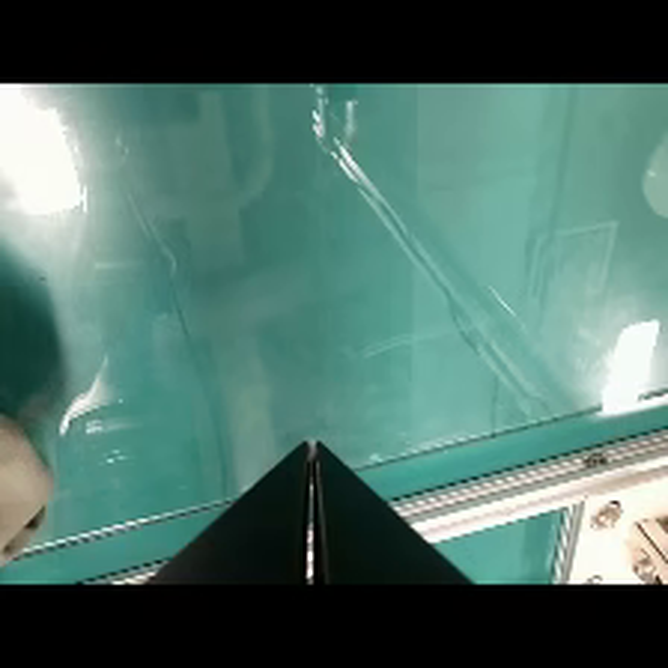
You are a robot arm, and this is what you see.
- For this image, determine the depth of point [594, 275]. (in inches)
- Point [594, 275] sits about 12.9 inches away.
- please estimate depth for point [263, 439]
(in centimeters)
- It's roughly 34.2 centimeters from the lens.
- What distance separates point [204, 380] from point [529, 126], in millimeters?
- Close to 169 millimeters.
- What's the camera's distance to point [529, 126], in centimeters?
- Point [529, 126] sits about 27.7 centimeters away.
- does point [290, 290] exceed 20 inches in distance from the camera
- no
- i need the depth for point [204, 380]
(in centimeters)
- It's 31.4 centimeters away.
